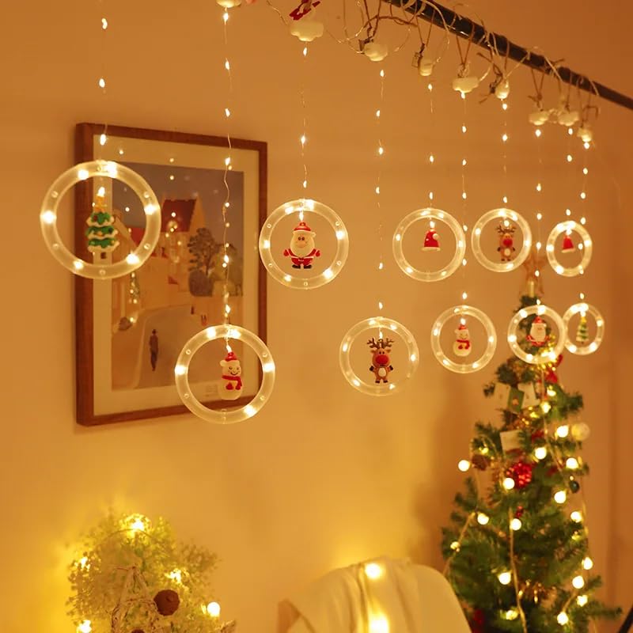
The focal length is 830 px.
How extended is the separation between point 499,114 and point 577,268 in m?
1.16

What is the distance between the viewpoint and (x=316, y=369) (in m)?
2.81

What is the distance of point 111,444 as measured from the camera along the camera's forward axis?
2.33 m

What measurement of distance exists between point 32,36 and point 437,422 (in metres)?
1.98

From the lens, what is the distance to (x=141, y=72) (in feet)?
7.61

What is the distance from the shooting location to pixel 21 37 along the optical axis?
6.90 ft

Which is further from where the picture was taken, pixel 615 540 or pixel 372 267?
pixel 615 540

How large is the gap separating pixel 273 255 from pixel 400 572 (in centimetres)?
114

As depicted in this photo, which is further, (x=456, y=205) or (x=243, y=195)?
(x=456, y=205)

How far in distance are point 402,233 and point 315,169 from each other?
758mm

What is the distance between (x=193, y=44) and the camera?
243 centimetres

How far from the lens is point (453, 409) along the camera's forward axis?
327 cm

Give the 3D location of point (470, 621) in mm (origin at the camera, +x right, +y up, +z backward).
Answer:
(566, -1123, -3041)

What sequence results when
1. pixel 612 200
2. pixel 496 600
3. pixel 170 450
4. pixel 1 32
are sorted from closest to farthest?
pixel 1 32
pixel 170 450
pixel 496 600
pixel 612 200

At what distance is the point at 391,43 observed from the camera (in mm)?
2996

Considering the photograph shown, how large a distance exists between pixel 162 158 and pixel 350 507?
1.39m

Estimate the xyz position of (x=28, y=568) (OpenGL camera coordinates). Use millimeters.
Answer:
(-761, -667, -2186)

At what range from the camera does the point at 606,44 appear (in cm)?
397

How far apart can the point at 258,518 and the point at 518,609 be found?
3.18 ft

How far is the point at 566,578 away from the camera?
112 inches

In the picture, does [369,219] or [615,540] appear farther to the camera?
[615,540]

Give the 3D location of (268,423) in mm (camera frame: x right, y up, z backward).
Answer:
(-155, -348, -2682)

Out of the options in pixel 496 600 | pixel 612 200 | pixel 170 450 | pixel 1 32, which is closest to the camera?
pixel 1 32
